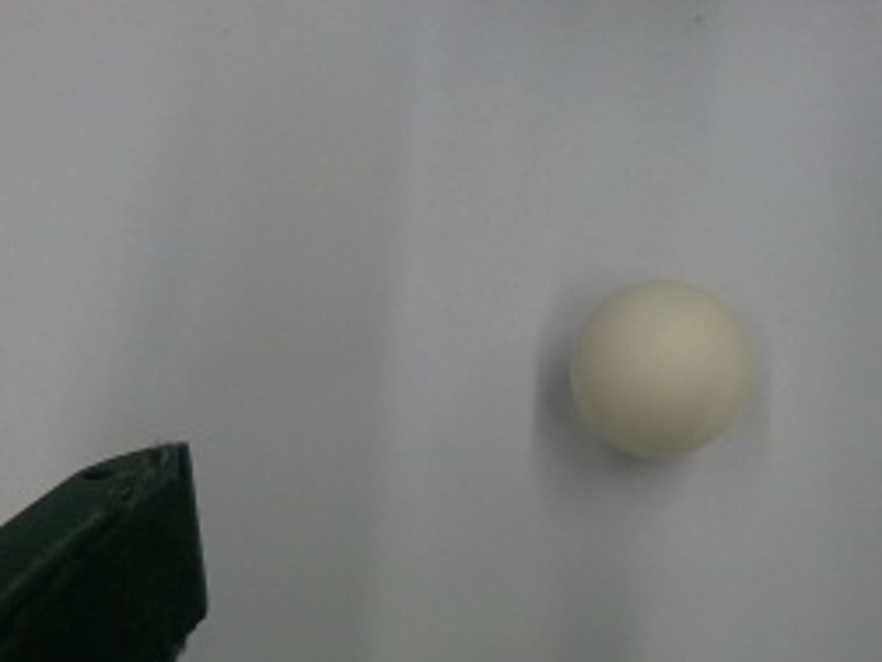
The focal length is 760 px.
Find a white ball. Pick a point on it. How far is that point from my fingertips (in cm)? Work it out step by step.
Where the fingertips would meet: at (572, 464), depth: about 11.2 cm
White ball: at (659, 362), depth: about 15.5 cm
Ahead = object depth - fingertip depth = 15.5 - 11.2 = 4.3 cm
Right of the fingertips: about 2.2 cm
Down from the fingertips: about -1.8 cm
Distance = sqrt(ahead^2 + right^2 + down^2) = sqrt(4.3^2 + 2.2^2 + (-1.8)^2) = 5.2 cm
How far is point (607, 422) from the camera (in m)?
0.17
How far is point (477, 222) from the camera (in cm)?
20.4
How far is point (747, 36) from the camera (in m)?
0.20
